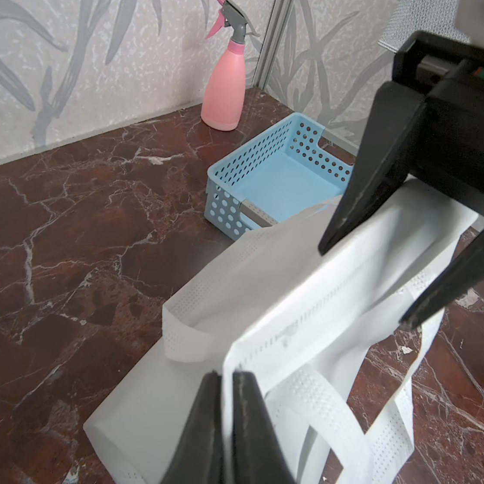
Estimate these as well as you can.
gap between jaw tips and the bag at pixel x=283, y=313? [inches] Just the number.
Answer:
1.2
